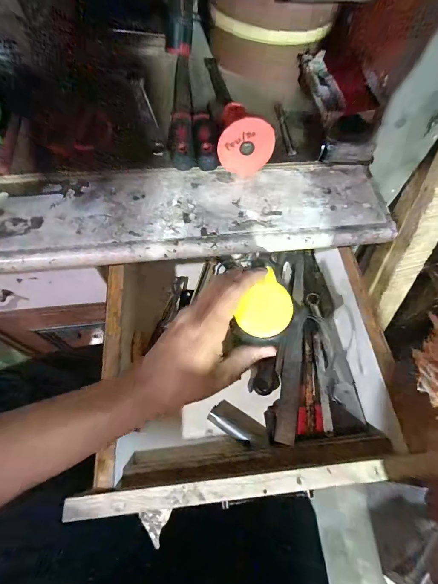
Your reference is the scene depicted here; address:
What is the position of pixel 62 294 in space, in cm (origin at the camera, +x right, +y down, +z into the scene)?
(-27.1, 0.5, 51.6)

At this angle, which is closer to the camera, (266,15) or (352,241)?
(352,241)

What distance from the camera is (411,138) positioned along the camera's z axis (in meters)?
0.490

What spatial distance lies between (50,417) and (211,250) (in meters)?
0.262

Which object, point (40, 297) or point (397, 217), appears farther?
point (397, 217)

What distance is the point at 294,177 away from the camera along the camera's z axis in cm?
42.8

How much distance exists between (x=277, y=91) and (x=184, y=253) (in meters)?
0.379

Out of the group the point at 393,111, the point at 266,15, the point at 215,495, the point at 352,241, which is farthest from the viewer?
the point at 266,15

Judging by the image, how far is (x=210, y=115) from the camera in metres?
0.455

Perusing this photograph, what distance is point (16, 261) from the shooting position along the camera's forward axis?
366 mm

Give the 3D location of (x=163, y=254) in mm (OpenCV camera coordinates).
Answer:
(-70, -47, 379)

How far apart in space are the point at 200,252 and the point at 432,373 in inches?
10.66

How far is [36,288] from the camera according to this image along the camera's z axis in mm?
478

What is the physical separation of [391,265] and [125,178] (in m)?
0.640

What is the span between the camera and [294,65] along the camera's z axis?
50.4 centimetres

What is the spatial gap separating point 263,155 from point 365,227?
169mm

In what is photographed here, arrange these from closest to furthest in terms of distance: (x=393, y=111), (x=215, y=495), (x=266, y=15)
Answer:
(x=215, y=495), (x=393, y=111), (x=266, y=15)

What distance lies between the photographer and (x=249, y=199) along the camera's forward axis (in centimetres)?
41.1

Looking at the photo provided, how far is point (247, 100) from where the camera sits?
56.0 cm

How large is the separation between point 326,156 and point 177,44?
0.353 meters

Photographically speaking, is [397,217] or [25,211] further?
[397,217]

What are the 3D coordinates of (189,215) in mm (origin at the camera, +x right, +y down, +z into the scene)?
(-40, -103, 399)

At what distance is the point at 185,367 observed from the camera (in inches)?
10.62
